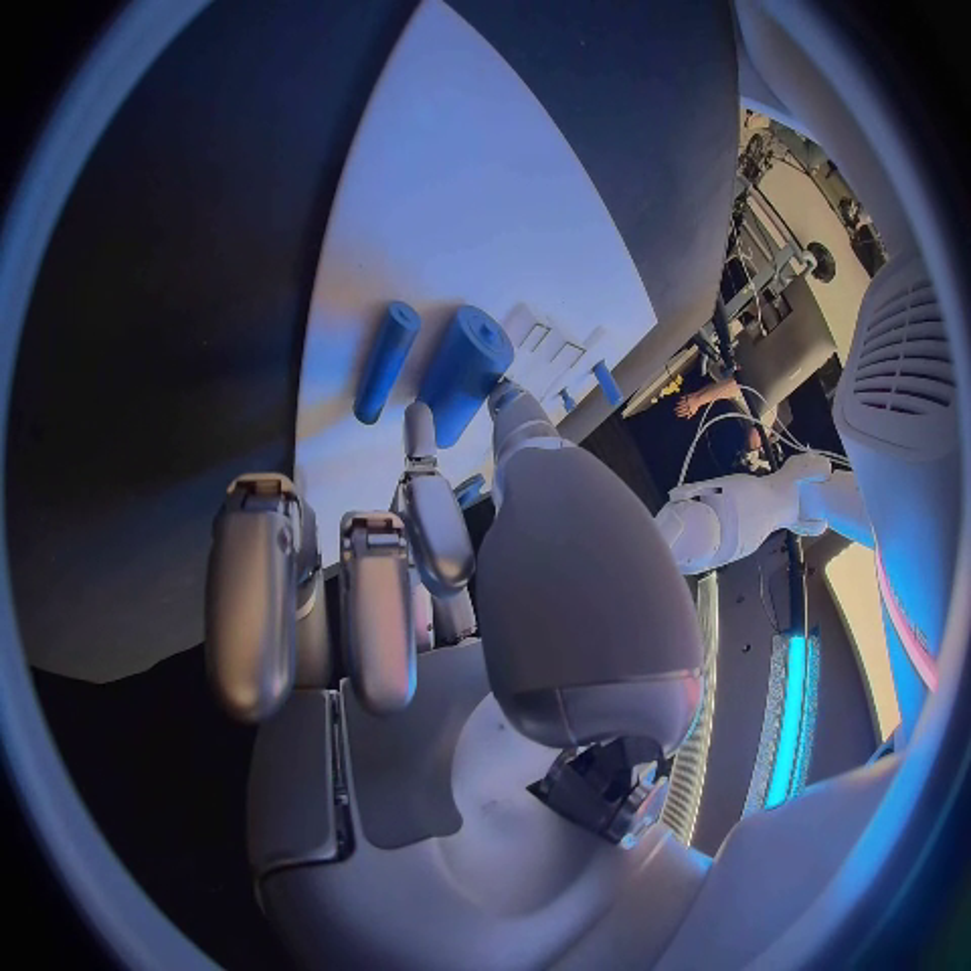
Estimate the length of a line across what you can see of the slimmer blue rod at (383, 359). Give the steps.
Real size: about 4.8 cm
Endpoints: (357, 418), (408, 305)
Size in pixels = sqrt((408 - 357)^2 + (418 - 305)^2) = 124 px
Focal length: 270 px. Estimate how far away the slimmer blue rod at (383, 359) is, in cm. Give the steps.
Distance from the camera = focal length * real size / size in pixels = 270 * 4.8 / 124 = 10.5 cm
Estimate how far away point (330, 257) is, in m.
0.068
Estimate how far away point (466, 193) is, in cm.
7.4
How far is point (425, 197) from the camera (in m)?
0.069
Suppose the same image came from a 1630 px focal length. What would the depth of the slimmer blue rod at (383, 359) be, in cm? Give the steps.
Distance from the camera = focal length * real size / size in pixels = 1630 * 4.8 / 124 = 63.1 cm
